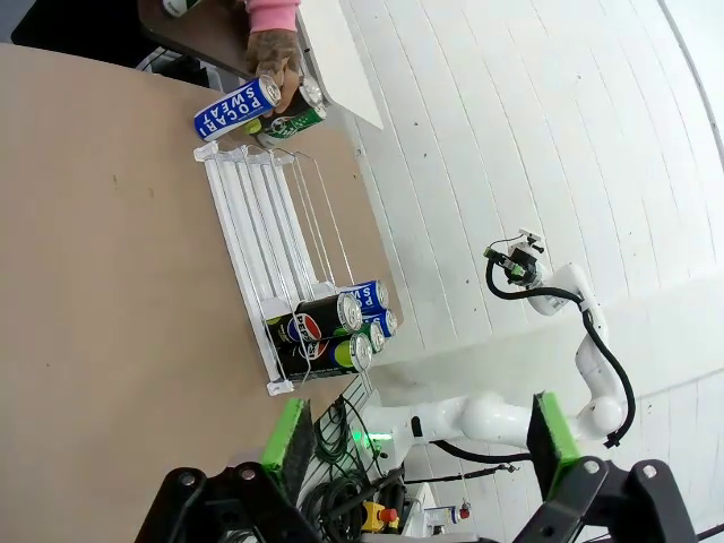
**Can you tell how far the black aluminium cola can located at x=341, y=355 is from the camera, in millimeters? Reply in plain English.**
In camera coordinates, the black aluminium cola can located at x=341, y=355 has a depth of 549mm.

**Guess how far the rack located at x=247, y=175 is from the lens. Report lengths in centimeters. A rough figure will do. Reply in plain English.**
The rack located at x=247, y=175 appears at a camera distance of 64cm.

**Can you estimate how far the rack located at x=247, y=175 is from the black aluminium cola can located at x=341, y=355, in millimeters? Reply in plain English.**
The segment joining the black aluminium cola can located at x=341, y=355 and the rack located at x=247, y=175 has a length of 338mm.

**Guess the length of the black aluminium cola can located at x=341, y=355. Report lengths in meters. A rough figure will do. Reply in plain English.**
The longest visible dimension of the black aluminium cola can located at x=341, y=355 is 0.14m.

